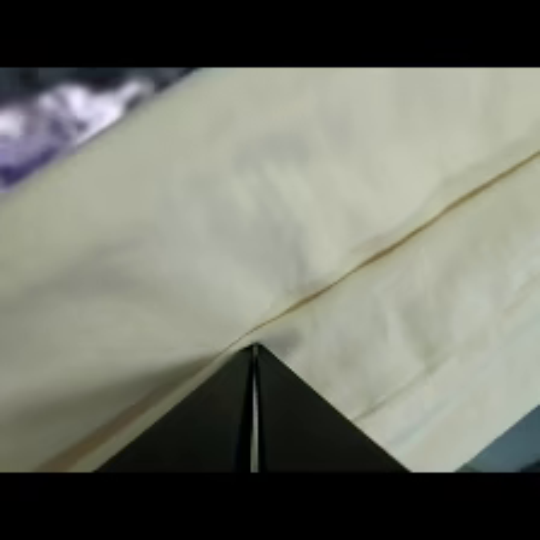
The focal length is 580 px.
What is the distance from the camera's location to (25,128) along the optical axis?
126 millimetres

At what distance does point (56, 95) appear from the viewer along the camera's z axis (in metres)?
0.126
